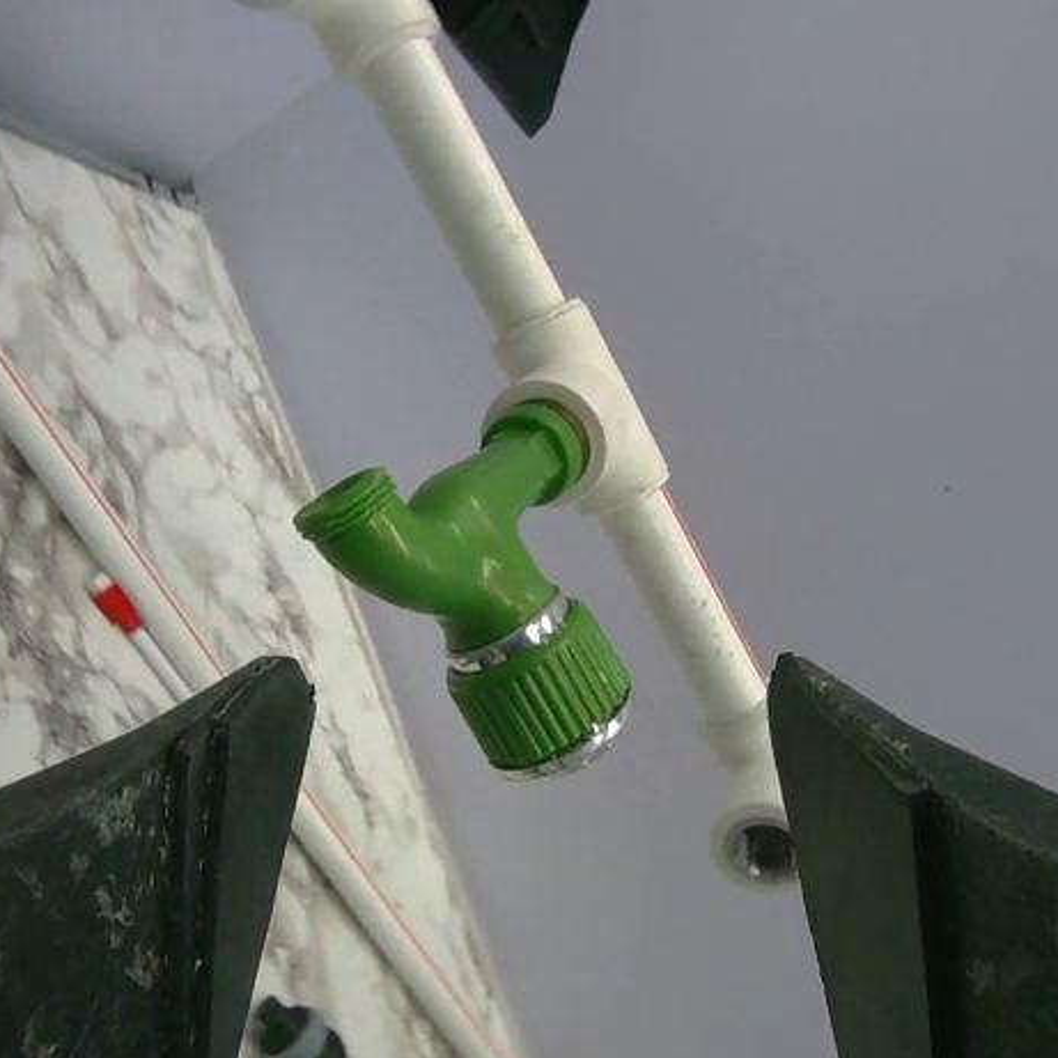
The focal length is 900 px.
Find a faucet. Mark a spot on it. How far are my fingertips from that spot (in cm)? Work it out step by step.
Where the fingertips would meet: pixel (534, 675), depth ≈ 14.9 cm
Faucet: pixel (483, 586), depth ≈ 19.1 cm
Ahead = object depth - fingertip depth = 19.1 - 14.9 = 4.2 cm
Right of the fingertips ≈ -1.2 cm
Down from the fingertips ≈ -1.3 cm
Straight-line distance = √(ahead² + right² + down²) = √(4.2² + (-1.2)² + (-1.3)²) = 4.6 cm
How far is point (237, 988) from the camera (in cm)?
11.6
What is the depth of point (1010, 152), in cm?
61.1
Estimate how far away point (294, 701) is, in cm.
14.0
